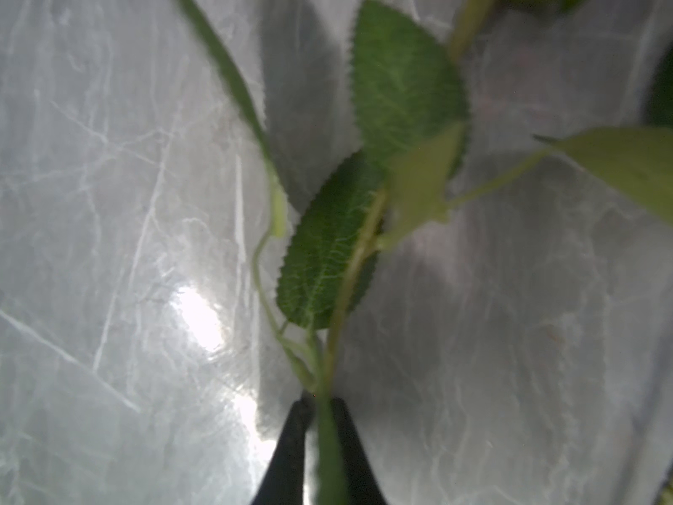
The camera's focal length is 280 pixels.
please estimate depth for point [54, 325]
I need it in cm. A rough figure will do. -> The depth is 9 centimeters.
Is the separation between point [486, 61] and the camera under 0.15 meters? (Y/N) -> Y
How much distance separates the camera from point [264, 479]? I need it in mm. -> Depth: 61 millimeters.
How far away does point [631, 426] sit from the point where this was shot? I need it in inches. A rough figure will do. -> It's about 4 inches away.
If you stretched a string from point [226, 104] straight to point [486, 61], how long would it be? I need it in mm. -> roughly 80 millimeters
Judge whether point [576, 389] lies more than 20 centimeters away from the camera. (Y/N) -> N
